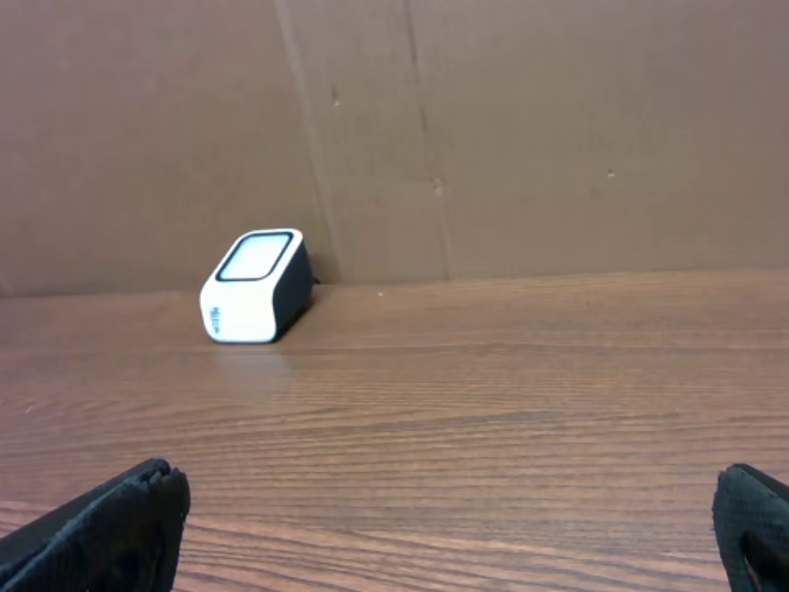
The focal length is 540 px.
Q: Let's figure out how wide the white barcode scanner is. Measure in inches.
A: 4.5
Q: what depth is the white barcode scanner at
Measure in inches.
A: 21.9
